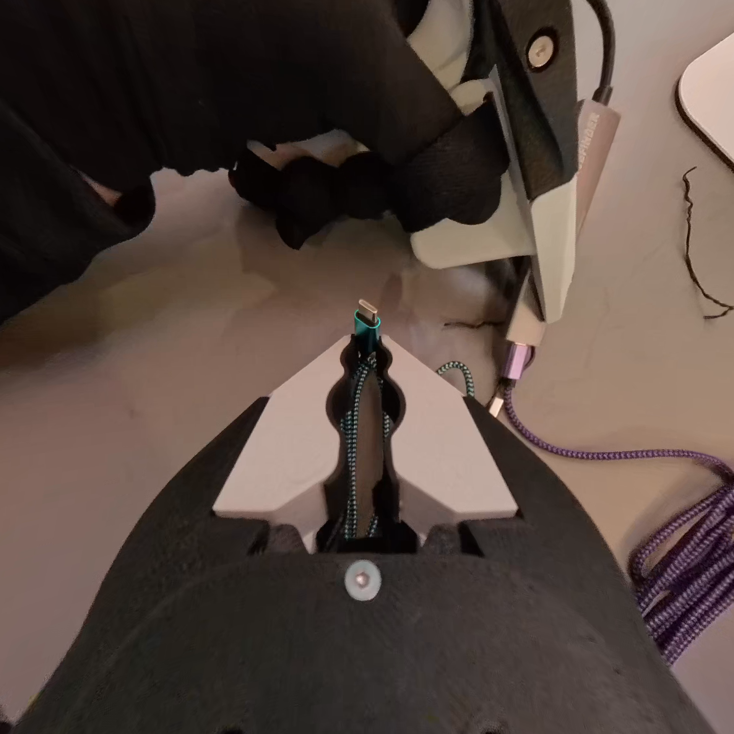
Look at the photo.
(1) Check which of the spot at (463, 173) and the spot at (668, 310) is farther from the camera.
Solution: the spot at (668, 310)
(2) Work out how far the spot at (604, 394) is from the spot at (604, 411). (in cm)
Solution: ~0.9 centimetres
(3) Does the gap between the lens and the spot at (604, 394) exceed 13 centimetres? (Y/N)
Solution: Y
